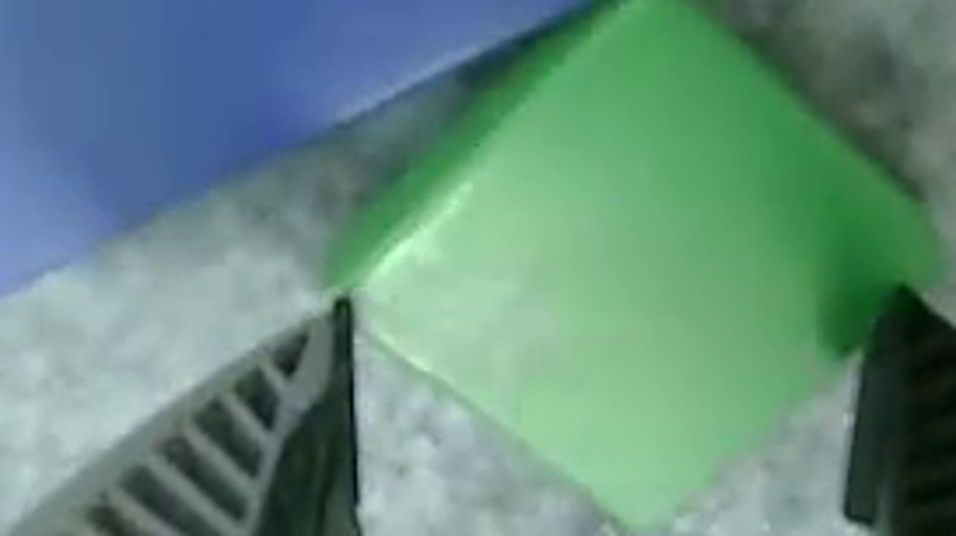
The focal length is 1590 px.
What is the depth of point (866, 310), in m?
0.12
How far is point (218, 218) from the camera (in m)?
0.12
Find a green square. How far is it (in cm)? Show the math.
Position in the image: (639, 246)
Endpoints: (476, 410), (799, 98)
Apparent span = √((799 - 476)² + (410 - 98)²) = 449 px
Real span ≈ 3.4 cm
Distance = focal length · real span / apparent span = 1590 · 3.4 / 449 = 12.0 cm
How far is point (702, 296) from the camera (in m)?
0.12
